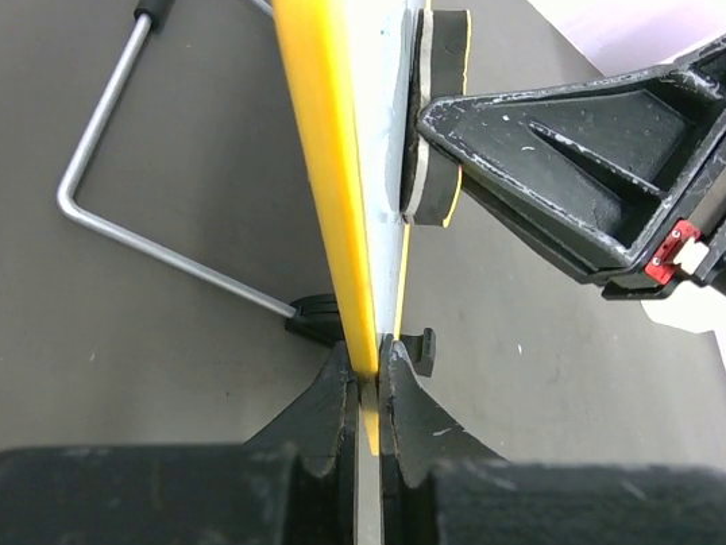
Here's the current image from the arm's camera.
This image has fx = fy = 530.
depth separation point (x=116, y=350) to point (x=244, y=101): 74 mm.
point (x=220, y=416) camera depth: 191 mm.
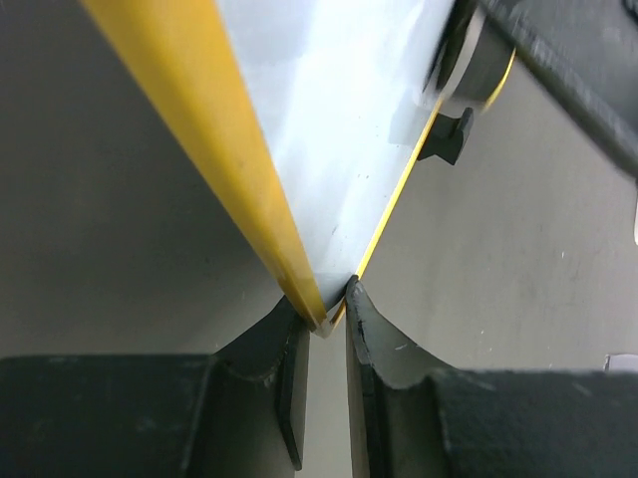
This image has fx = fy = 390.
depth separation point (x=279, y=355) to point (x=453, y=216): 163 mm.
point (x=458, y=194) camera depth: 246 mm.
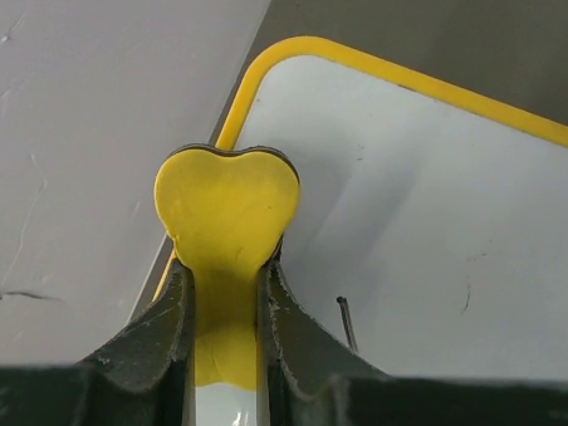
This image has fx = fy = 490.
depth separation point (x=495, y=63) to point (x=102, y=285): 280 mm.
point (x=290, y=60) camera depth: 157 mm.
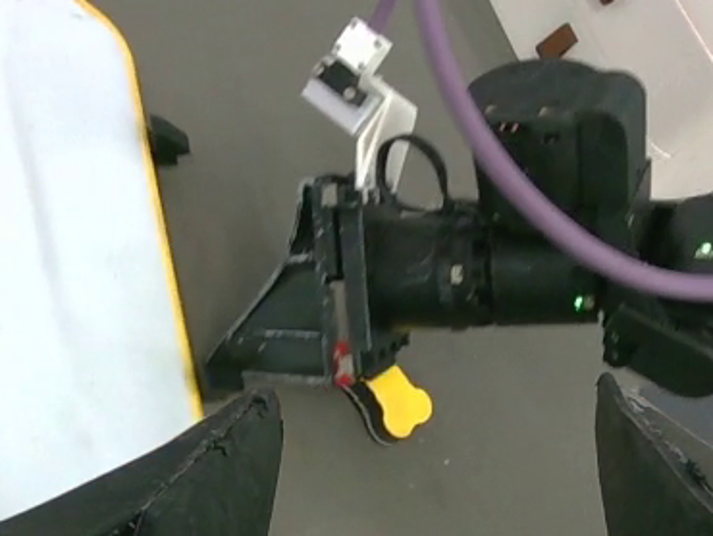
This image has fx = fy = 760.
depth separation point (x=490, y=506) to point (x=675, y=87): 114 mm.
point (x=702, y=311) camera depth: 289 mm.
